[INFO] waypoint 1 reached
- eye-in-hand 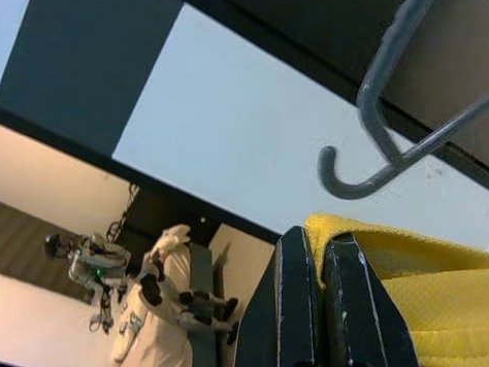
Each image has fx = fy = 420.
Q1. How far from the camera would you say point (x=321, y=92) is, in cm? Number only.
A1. 90.5

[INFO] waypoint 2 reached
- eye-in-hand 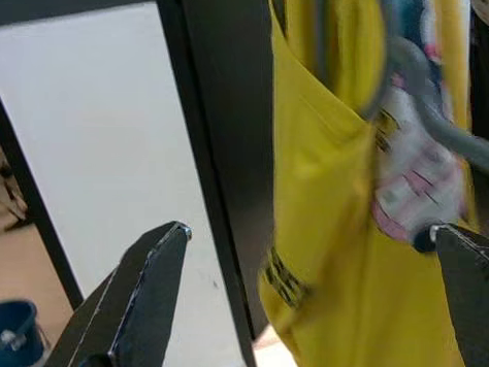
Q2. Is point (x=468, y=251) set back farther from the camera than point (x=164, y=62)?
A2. No.

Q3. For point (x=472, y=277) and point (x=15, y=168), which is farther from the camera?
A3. point (x=15, y=168)

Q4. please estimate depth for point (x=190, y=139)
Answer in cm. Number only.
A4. 95.1

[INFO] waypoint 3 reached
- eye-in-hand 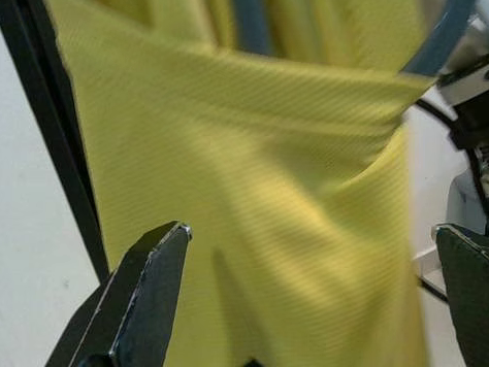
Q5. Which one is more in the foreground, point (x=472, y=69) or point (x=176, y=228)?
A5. point (x=176, y=228)

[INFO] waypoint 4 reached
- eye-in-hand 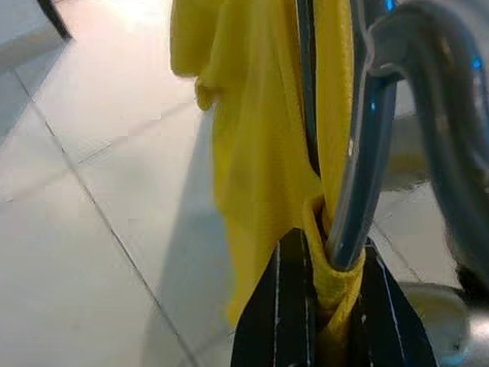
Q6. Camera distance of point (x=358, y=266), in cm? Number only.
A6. 7.0

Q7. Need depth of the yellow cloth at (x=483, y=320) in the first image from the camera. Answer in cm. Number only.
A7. 10.4

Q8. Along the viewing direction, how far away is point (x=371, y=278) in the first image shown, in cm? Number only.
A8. 8.0

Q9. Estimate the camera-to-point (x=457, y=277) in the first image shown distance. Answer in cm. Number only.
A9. 10.8

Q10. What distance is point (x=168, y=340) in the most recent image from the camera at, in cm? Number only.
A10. 84.4

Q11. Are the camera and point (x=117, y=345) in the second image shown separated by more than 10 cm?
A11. No.

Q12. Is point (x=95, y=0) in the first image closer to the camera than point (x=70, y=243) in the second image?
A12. Yes.

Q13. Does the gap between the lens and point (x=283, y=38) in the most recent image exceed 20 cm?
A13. No.

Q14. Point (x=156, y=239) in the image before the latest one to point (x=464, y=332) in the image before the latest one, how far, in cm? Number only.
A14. 7.2

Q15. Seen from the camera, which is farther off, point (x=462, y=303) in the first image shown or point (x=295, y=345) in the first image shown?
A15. point (x=462, y=303) in the first image shown

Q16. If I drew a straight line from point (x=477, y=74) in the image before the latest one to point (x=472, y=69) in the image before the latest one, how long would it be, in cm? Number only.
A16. 0.4

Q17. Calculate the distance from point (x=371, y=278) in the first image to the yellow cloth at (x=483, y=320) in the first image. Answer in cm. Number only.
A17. 4.7

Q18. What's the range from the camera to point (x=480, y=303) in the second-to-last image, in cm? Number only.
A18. 8.3

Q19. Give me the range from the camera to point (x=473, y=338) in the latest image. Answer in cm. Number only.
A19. 30.9

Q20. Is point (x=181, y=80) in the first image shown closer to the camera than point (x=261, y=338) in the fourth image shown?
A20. No.

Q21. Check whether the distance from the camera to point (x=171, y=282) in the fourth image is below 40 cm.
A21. No.

